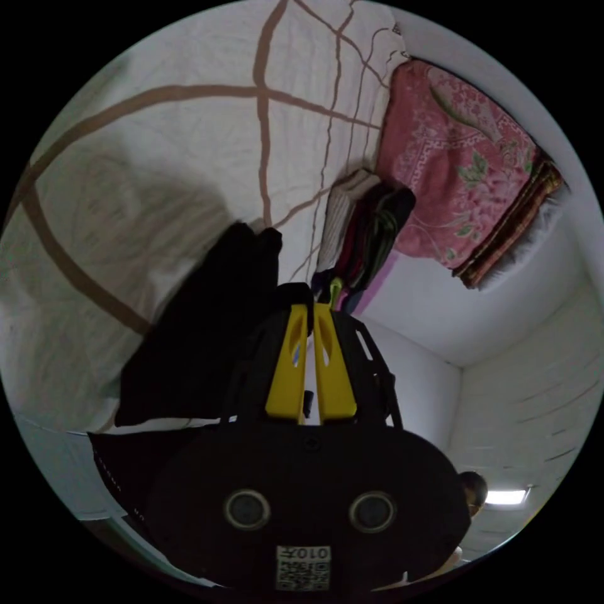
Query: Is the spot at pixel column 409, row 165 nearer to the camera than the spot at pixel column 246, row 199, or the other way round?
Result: The spot at pixel column 246, row 199.
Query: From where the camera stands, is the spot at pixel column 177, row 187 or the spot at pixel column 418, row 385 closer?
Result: The spot at pixel column 177, row 187.
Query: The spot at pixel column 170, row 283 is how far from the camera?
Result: 14.8 cm.
